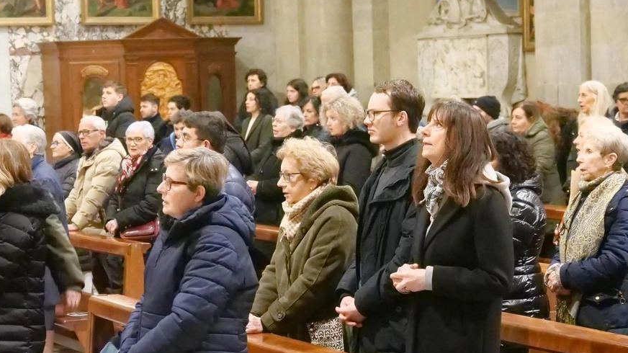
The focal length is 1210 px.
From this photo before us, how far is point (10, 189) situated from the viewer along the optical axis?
5686 millimetres

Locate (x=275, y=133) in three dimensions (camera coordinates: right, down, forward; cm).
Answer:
(-30, -33, 929)

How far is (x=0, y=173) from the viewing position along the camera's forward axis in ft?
18.7

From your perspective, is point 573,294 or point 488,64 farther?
point 488,64

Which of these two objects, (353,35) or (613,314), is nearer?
(613,314)

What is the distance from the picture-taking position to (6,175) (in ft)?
18.7

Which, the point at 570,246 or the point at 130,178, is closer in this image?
the point at 570,246

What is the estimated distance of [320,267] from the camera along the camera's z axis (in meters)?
5.41

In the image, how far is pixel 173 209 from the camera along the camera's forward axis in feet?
15.1

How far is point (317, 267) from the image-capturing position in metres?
5.41

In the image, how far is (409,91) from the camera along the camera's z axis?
516 centimetres

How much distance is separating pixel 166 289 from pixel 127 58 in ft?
34.5

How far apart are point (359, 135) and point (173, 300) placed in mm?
3520

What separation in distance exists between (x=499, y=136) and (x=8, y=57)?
1071cm

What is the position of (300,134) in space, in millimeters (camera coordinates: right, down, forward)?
(-103, -326, 9393)

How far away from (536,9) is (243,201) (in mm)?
6407

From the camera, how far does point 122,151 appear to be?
909 cm

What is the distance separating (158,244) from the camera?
464 cm

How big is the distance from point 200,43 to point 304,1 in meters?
1.79

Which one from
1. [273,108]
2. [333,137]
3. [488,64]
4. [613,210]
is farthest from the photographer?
[488,64]

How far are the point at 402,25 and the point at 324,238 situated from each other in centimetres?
1064

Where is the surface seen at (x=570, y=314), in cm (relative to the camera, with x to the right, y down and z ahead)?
(122, 65, 574)

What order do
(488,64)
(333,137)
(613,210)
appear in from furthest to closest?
(488,64), (333,137), (613,210)
